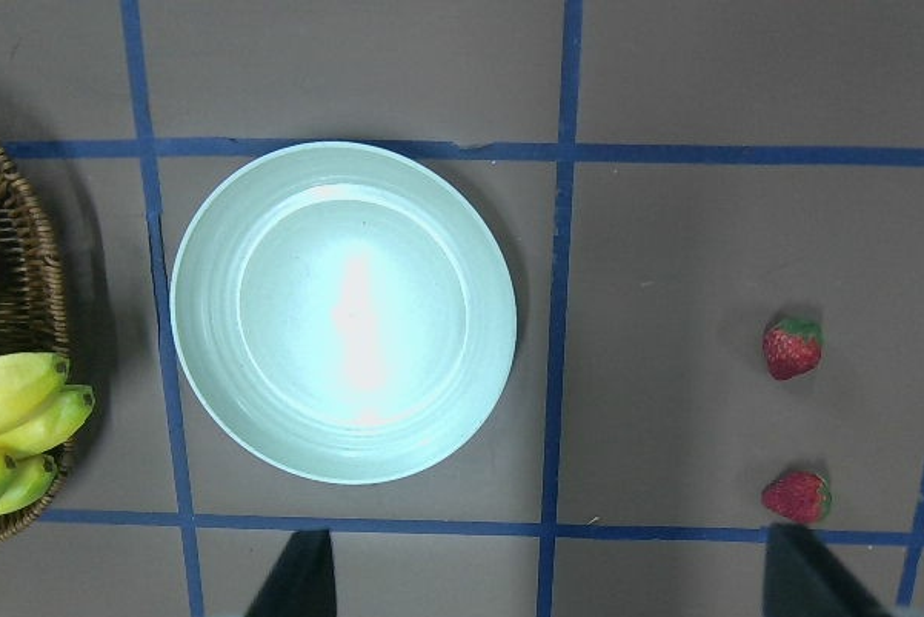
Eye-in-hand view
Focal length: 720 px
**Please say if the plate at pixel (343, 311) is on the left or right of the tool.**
left

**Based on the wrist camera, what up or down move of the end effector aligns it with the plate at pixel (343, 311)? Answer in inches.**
0.6 up

